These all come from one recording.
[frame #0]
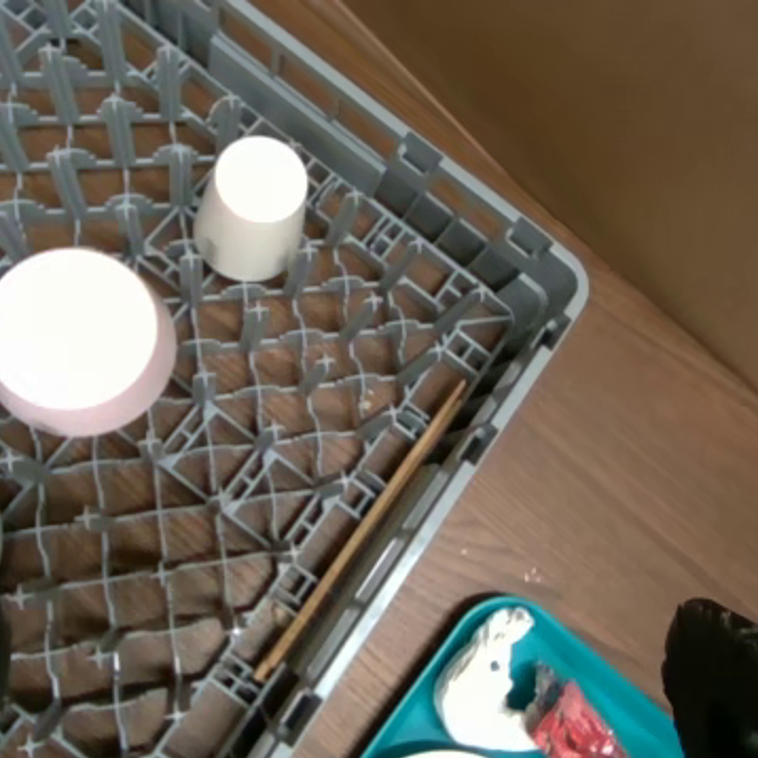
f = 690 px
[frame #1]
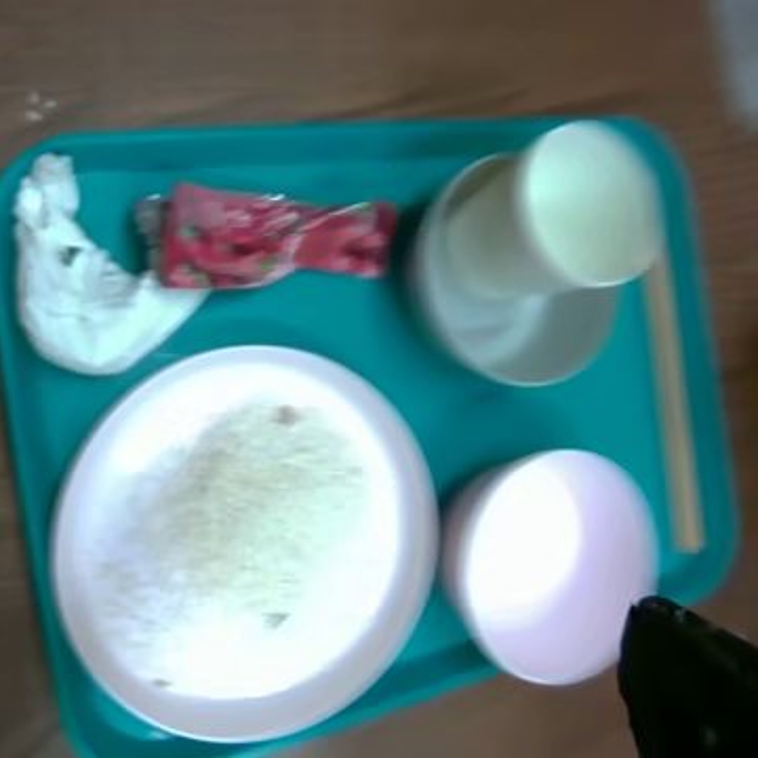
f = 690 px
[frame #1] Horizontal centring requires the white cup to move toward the left.
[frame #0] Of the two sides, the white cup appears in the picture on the left.
